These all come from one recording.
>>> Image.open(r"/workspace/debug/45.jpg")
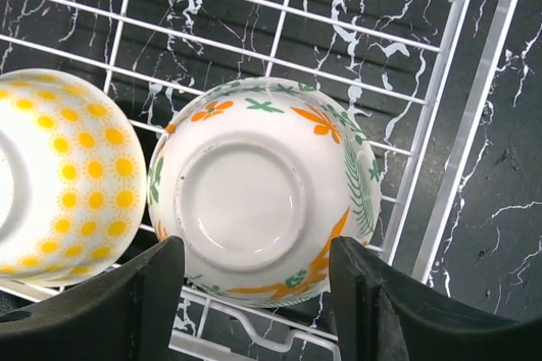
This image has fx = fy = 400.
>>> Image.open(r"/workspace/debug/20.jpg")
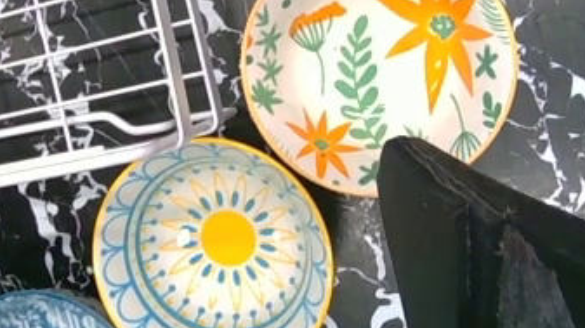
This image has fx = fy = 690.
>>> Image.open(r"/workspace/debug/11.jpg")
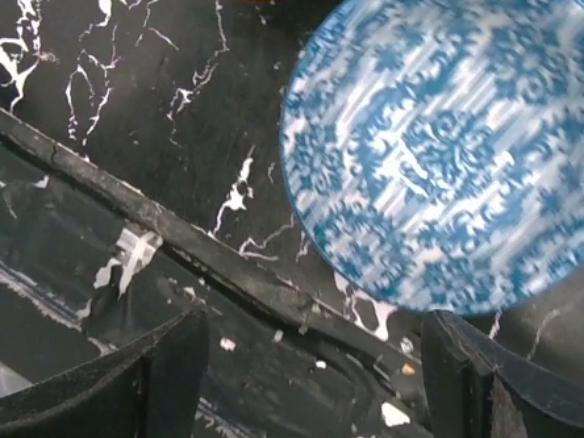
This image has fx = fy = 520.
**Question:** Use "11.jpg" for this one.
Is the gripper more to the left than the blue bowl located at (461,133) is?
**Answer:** yes

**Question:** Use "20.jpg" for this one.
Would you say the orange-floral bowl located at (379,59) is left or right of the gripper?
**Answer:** That's right.

